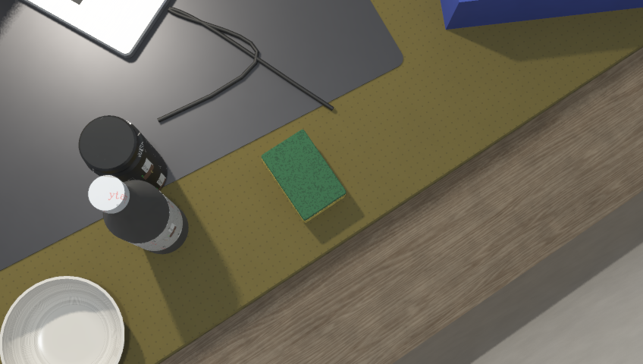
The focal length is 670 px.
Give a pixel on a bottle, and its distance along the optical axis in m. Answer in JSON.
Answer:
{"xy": [139, 214], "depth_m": 0.616}

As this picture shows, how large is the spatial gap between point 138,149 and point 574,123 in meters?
1.159

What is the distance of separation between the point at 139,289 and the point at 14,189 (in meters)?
0.191

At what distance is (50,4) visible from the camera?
82.5 centimetres

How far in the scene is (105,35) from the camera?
0.819 meters

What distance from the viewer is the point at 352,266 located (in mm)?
1457

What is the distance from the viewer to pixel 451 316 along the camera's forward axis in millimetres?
1442

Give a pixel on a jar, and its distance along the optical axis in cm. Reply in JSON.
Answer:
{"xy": [120, 152], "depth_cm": 65.4}

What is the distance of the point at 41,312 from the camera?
75.6 centimetres

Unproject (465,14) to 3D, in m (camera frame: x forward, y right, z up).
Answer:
(0.809, 0.173, 0.201)

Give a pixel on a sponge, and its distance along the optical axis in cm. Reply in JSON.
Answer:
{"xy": [303, 176], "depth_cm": 77.6}

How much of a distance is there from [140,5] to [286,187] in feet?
0.965

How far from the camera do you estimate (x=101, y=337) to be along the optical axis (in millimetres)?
757

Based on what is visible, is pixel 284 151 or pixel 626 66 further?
pixel 626 66

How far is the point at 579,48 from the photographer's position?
2.777 ft

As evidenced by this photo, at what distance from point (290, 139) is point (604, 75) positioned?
106.0 cm

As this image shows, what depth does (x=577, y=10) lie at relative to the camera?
2.767ft

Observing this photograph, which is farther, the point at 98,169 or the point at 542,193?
the point at 542,193

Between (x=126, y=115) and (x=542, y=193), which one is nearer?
(x=126, y=115)

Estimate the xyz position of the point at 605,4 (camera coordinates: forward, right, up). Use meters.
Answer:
(0.834, 0.352, 0.221)
